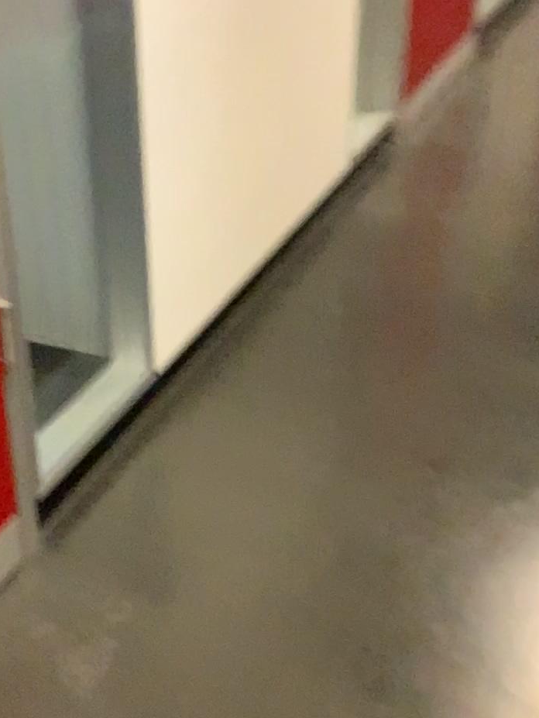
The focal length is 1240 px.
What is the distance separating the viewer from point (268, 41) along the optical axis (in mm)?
2725

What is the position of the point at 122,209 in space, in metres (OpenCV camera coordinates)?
(-0.28, -0.29, 2.37)

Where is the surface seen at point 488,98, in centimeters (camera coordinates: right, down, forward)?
(76, -91, 442)

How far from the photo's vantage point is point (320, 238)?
10.8 feet

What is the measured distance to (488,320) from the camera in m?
2.88

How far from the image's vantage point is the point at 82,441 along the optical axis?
7.48ft

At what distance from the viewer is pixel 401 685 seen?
185 centimetres

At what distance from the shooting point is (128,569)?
208cm

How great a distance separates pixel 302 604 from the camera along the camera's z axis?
6.60 ft

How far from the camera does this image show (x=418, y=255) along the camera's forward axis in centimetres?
319

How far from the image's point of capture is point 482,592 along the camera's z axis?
2.04 m

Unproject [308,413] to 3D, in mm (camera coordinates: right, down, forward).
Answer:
(78, 109, 2531)
